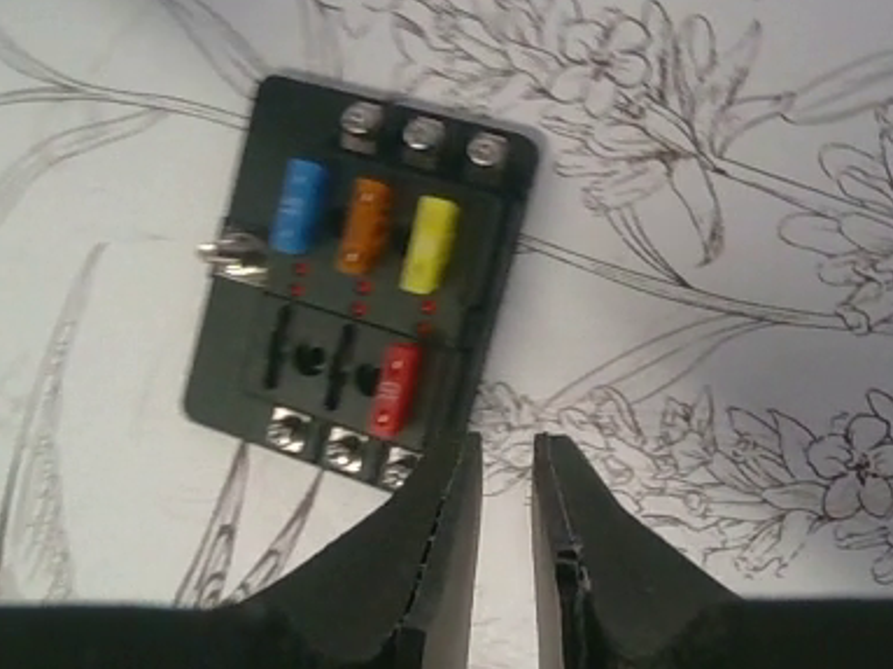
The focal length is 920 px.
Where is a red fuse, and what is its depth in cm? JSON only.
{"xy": [399, 371], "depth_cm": 18.3}
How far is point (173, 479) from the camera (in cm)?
23.0
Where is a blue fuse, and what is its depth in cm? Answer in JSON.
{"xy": [306, 180], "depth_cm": 18.5}
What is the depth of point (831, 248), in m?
0.19
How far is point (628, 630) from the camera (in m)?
0.07
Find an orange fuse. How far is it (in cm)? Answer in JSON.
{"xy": [367, 222], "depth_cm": 18.3}
